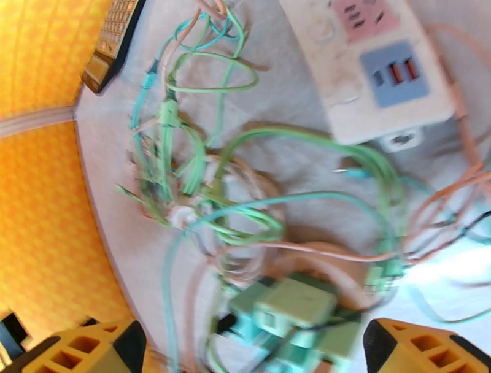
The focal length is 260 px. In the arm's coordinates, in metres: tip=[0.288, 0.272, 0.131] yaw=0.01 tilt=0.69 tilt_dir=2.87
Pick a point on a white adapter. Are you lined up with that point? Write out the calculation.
White adapter: pixel (372, 60)
Spot straight below the gripper: (358, 227)
Offset right in the image ≈ 0.011 m
Offset up in the image ≈ 0.114 m
Image right, in the arm's axes = (cos(yaw), sin(yaw)) = (cos(0.01), sin(0.01)) = (1.000, 0.010)
Image up, in the arm's axes = (-sin(yaw), cos(yaw)) = (-0.010, 1.000)
Move = offset right × image right + offset up × image up = 0.011 × (1.000, 0.010) + 0.114 × (-0.010, 1.000) = (0.010, 0.114) m
Target = tip + move = (0.288, 0.272) + (0.010, 0.114) = (0.298, 0.386) m
Distance to move = √(0.010² + 0.114²) = 0.114 m
Lined up (within 0.02 m)? 0.114 ≥ 0.02, so no
